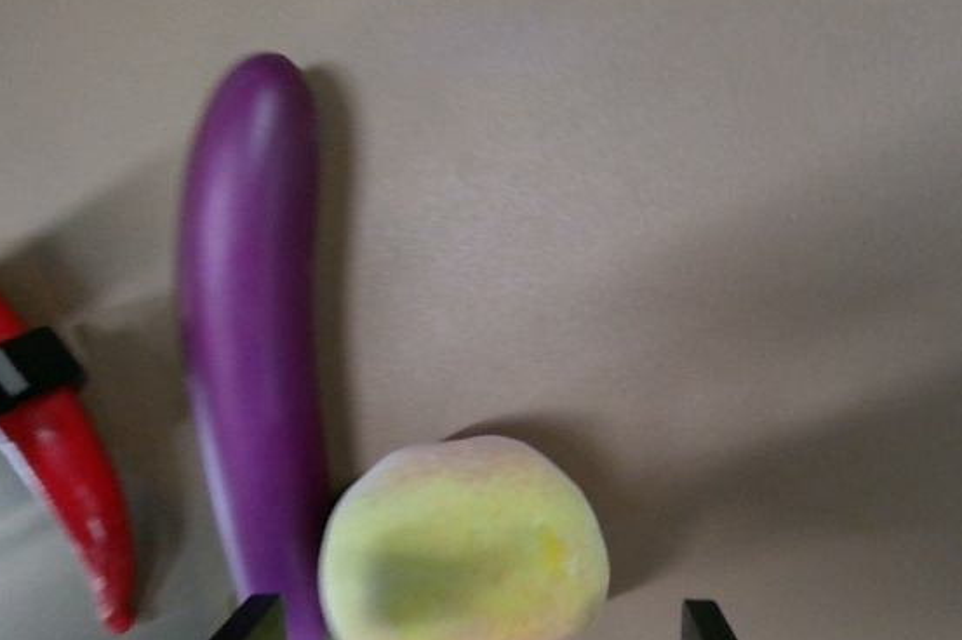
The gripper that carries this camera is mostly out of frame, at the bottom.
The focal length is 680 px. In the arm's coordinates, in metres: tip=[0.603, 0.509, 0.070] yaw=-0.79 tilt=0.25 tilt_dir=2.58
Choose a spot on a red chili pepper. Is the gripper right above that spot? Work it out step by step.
Red chili pepper: at (47, 437)
Where the gripper would land: (496, 601)
Offset right in the picture: about -0.174 m
Offset up in the picture: about 0.025 m
Picture right, in the arm's axes = (cos(yaw), sin(yaw)) = (cos(-0.79), sin(-0.79)) = (0.704, -0.710)
Picture up, in the arm's axes = (-sin(yaw), cos(yaw)) = (0.710, 0.704)
Move = offset right * picture right + offset up * picture up = -0.174 * (0.704, -0.710) + 0.025 * (0.710, 0.704) = (-0.105, 0.141) m
Target = tip + move = (0.603, 0.509) + (-0.105, 0.141) = (0.498, 0.650) m
Length of the move = sqrt((-0.105)^2 + 0.141^2) = 0.176 m
Lined up (within 0.02 m)? 0.176 >= 0.02, so no
